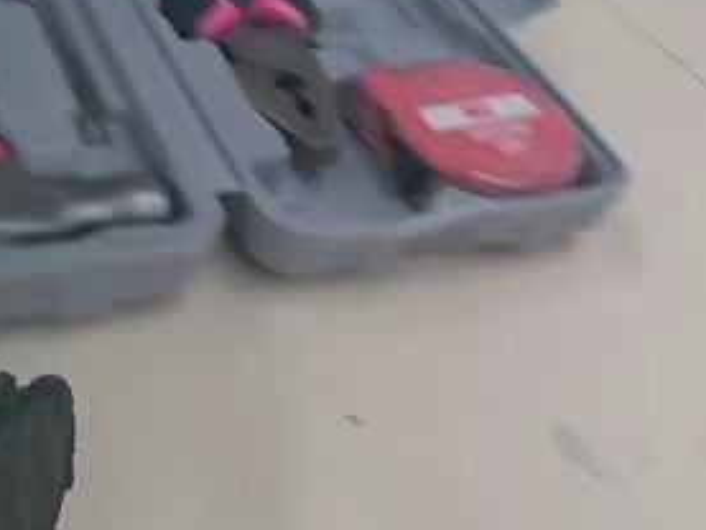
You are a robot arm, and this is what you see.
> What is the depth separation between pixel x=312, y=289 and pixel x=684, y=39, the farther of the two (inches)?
6.8in.
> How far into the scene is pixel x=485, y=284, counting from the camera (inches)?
10.1in.
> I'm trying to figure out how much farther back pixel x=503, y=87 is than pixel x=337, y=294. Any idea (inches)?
2.2in.
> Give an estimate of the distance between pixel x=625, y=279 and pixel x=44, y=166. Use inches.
6.1in.
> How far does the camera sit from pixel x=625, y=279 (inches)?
10.8in.
